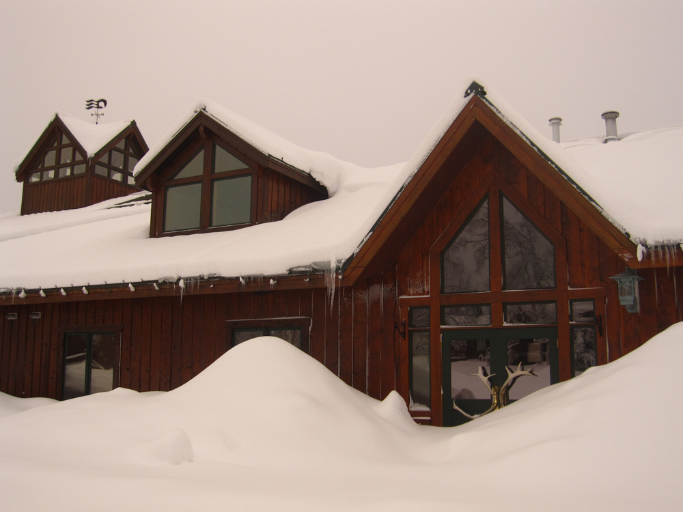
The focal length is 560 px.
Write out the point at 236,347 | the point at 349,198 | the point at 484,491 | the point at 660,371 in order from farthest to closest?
the point at 349,198 > the point at 236,347 > the point at 660,371 > the point at 484,491

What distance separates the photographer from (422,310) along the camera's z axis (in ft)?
23.7

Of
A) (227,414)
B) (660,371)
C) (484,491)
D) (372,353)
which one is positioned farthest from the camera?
(372,353)

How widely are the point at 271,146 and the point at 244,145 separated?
0.46 metres

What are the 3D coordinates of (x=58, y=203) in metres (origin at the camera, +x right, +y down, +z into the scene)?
(-8.84, -1.63, 17.64)

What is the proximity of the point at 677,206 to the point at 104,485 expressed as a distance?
570 cm

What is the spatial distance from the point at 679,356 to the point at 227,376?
3937 millimetres

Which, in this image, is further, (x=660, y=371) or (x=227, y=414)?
(x=227, y=414)

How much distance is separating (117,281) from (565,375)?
6.16 metres

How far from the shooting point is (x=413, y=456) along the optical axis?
4992 mm

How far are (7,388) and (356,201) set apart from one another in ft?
22.9

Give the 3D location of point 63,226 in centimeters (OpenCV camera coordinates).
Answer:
(-683, -73, 1386)

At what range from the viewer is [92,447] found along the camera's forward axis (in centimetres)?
435

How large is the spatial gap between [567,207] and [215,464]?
15.8 ft

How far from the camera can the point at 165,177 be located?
1062cm

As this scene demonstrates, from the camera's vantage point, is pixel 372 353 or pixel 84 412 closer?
pixel 84 412

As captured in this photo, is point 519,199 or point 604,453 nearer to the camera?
point 604,453

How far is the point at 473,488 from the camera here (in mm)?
3438

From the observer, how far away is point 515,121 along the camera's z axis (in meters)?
6.02

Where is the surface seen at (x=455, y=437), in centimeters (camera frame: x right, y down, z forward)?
(98, 157, 488)

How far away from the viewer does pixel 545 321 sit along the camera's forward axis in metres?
6.57

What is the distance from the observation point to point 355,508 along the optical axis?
10.1 feet

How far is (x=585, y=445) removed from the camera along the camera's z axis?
3.54 m
